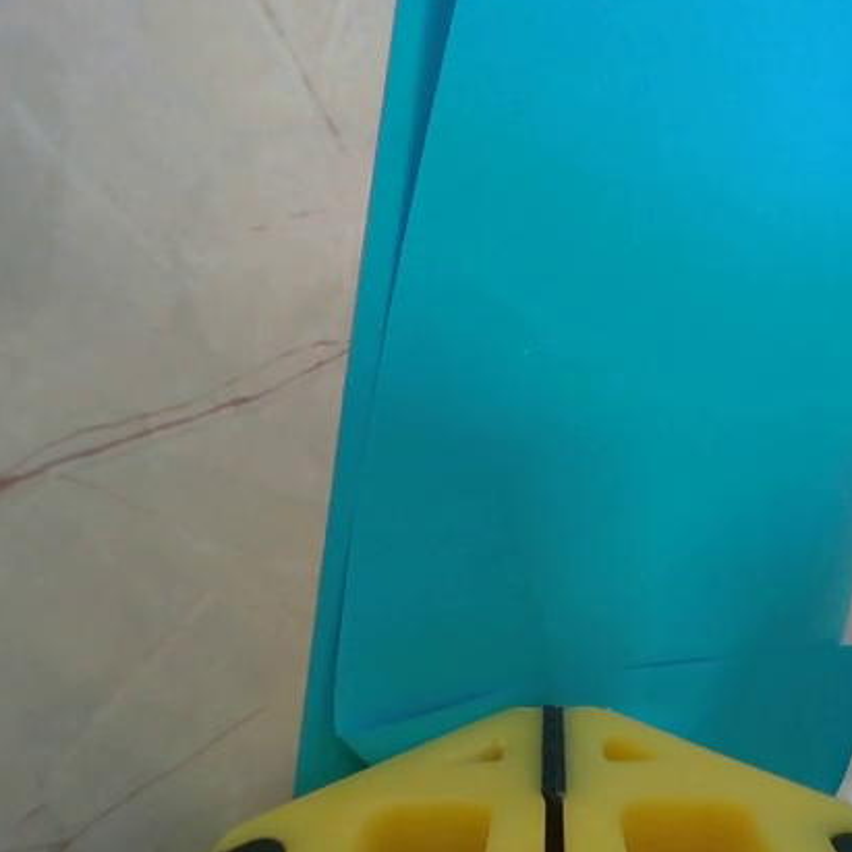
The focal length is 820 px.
Q: How much lateral travel brings the tool tip in line with the teal paper seen at (693,148) (m)? Just the number. Count right as positive.
A: 0.015
Q: Is the teal paper seen at (693,148) beyond where the jaws end up after a 0.01 metres advance along their pointing direction? (yes/no)
A: yes
